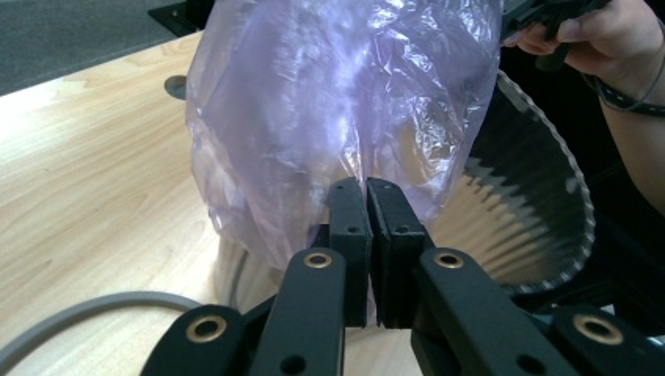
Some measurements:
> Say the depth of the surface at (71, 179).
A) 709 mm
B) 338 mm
B
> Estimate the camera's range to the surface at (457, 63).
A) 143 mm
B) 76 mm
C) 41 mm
A
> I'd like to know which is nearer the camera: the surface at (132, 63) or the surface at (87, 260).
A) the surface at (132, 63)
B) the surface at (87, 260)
B
